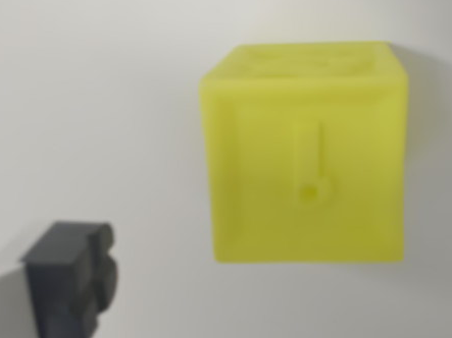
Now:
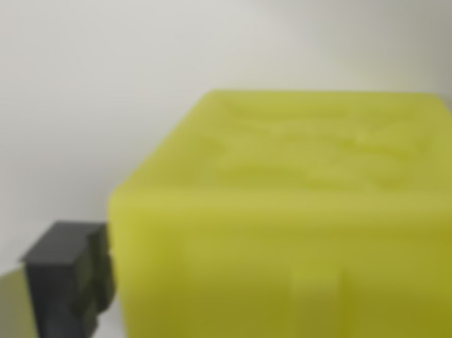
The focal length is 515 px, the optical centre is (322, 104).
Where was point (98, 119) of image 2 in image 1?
[169, 66]
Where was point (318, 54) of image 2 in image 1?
[310, 17]
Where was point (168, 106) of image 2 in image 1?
[214, 56]
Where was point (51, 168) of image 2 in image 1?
[139, 100]
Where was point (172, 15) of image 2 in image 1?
out of view
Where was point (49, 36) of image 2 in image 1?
[138, 12]
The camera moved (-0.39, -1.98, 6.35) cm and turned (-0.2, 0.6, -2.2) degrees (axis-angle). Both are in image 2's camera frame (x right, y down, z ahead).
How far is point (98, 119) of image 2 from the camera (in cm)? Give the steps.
Same point in image 1: (169, 66)
Lens distortion: small
Corrected for the turn = (169, 66) rotated by (0.2, -0.6, 2.2) degrees = (165, 58)
Disparity in x = 165 - 98 = 67 px
Pixels from centre = 165 - 322 = -157 px
Depth = (focal length × move right - pixels from centre × move ahead) / disparity = (515 × (-0.39) - (-157) × 6.35) / 67 = (-200.85 - (-996.95)) / 67 = 796.1 / 67 = 11.9 cm
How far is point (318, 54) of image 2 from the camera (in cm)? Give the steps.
Same point in image 1: (310, 17)
Lens distortion: small
Corrected for the turn = (310, 17) rotated by (0.2, -0.6, 2.2) degrees = (308, 15)
Disparity in y = 15 - 54 = -39 px
Pixels from centre = 15 - 104 = -89 px
Depth = (focal length × move down - pixels from centre × move ahead) / disparity = (515 × (-1.98) - (-89) × 6.35) / (-39) = (-1019.7 - (-565.15)) / (-39) = -454.55 / (-39) = 11.7 cm
